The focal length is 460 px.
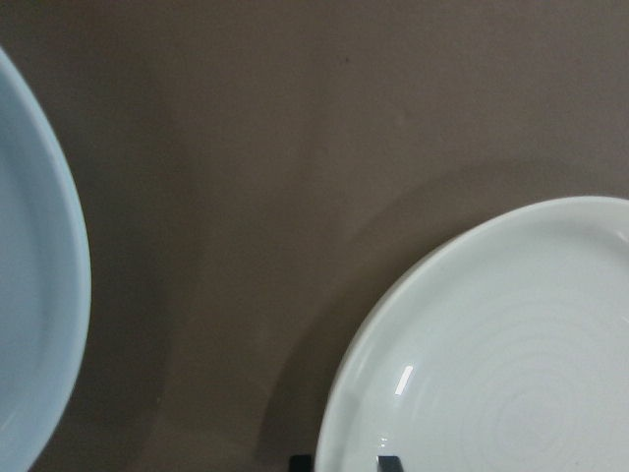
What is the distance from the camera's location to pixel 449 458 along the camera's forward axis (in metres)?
0.17

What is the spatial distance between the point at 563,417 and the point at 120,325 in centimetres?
16.5

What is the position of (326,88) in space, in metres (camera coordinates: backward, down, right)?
(-0.141, -0.048, 0.004)

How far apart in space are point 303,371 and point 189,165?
0.08m

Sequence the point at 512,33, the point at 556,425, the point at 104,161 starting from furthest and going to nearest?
1. the point at 556,425
2. the point at 512,33
3. the point at 104,161

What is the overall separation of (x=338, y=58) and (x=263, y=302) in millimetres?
78

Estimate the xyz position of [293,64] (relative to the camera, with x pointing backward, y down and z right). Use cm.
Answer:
(-13.7, -5.3, -0.6)

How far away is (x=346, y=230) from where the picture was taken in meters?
0.15

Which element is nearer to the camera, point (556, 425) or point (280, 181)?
point (280, 181)

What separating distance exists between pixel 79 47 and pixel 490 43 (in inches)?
4.92

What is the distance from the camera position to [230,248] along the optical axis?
142 mm

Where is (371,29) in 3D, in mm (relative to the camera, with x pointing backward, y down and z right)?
(-141, -66, 18)

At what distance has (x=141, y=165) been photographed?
0.437 ft

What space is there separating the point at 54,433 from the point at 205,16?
13.1 cm

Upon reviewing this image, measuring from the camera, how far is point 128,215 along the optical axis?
0.444ft

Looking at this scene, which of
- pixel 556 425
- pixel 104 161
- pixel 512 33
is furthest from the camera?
pixel 556 425

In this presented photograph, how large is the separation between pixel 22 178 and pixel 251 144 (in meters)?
0.06

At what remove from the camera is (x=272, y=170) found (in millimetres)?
141

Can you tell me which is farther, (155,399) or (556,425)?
(556,425)

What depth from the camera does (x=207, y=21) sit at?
13.0 centimetres

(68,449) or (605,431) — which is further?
(605,431)

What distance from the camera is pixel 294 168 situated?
14.2cm

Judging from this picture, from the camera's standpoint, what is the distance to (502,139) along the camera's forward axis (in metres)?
0.16
